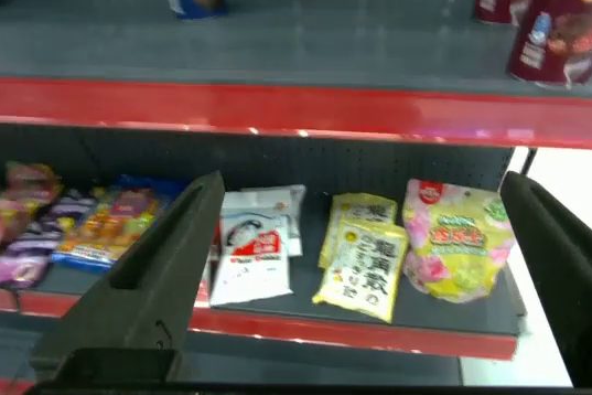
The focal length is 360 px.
**How wide should I open the fingers to get around the white packet located at (251, 278)?
(A) 0.171 m (B) 0.120 m (C) 0.243 m**
B

**How wide should I open the fingers to get around the yellow packet located at (362, 274)?
(A) 0.209 m (B) 0.123 m**
B

**how far apart the maroon can located at (568, 25) and the yellow packet located at (362, 274)
(A) 0.480 m (B) 0.789 m**
A

**Find which of the maroon can located at (568, 25) and the yellow packet located at (362, 274) lies farther from the camera.
(A) the yellow packet (B) the maroon can**
A

